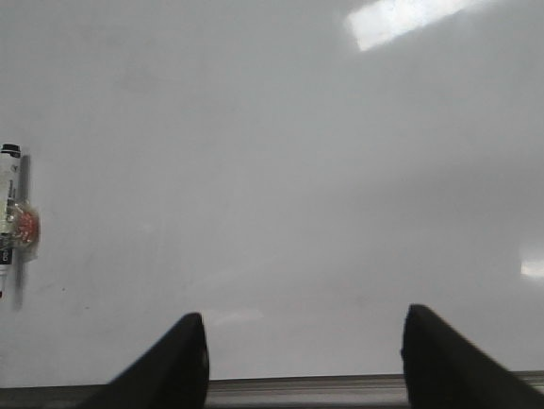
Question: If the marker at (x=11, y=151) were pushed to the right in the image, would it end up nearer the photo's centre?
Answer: yes

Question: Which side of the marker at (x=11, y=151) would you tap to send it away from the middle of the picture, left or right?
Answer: right

